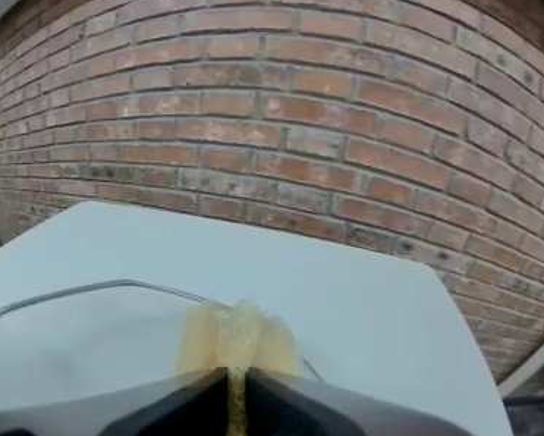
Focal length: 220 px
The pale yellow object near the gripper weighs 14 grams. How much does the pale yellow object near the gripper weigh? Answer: It weighs 14 grams.
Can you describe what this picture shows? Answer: A dark gripper at the bottom edge is by a soft-looking pale yellow object over a smooth white surface, with a thin grey line or cord across it and a brick wall behind.
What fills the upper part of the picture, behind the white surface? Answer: A brick wall.
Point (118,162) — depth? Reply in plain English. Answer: The depth is 534 millimetres.
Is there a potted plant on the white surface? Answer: No, there is no potted plant on it.
